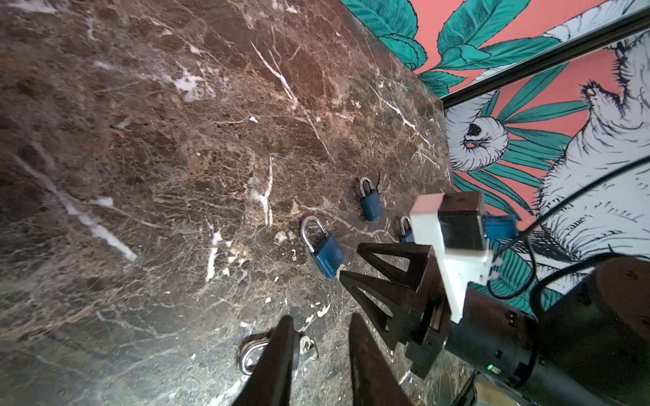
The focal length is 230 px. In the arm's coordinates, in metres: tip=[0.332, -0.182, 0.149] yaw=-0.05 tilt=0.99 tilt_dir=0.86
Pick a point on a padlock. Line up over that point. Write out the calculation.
Padlock: at (328, 252)
Where the gripper would land: (204, 293)
Offset right in the picture ≈ 0.131 m
Offset up in the picture ≈ 0.033 m
Picture right, in the arm's axes = (cos(yaw), sin(yaw)) = (cos(-0.05), sin(-0.05)) = (0.999, -0.050)
Picture up, in the arm's axes = (-sin(yaw), cos(yaw)) = (0.050, 0.999)
Move = offset right × picture right + offset up × picture up = 0.131 × (0.999, -0.050) + 0.033 × (0.050, 0.999) = (0.133, 0.026) m
New position = tip + move = (0.332, -0.182) + (0.133, 0.026) = (0.465, -0.156) m
Length of the move = √(0.133² + 0.026²) = 0.136 m
Lined up before the move (within 0.02 m)? 0.136 ≥ 0.02, so no
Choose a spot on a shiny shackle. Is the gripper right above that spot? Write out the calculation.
Shiny shackle: at (310, 217)
Where the gripper would land: (204, 293)
Offset right in the picture ≈ 0.110 m
Offset up in the picture ≈ 0.072 m
Picture right, in the arm's axes = (cos(yaw), sin(yaw)) = (cos(-0.05), sin(-0.05)) = (0.999, -0.050)
Picture up, in the arm's axes = (-sin(yaw), cos(yaw)) = (0.050, 0.999)
Move = offset right × picture right + offset up × picture up = 0.110 × (0.999, -0.050) + 0.072 × (0.050, 0.999) = (0.113, 0.066) m
New position = tip + move = (0.332, -0.182) + (0.113, 0.066) = (0.445, -0.116) m
Length of the move = √(0.113² + 0.066²) = 0.131 m
Lined up (within 0.02 m)? 0.131 ≥ 0.02, so no
